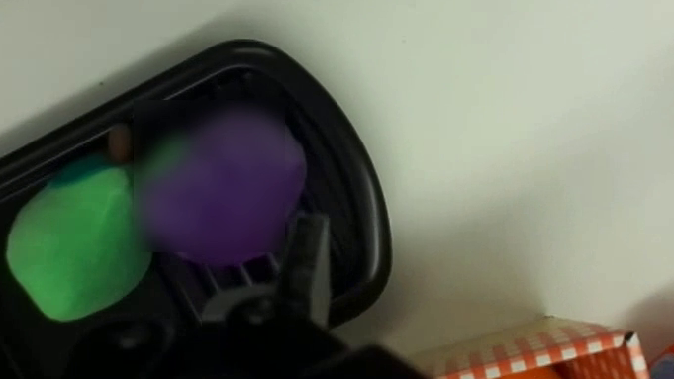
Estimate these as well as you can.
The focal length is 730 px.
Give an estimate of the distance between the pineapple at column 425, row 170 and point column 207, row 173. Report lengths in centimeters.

Pineapple not visible

How far does the camera sit from point column 429, row 113 in centimeters?

38.0

Give the pixel coordinates of the black tray.

column 366, row 206

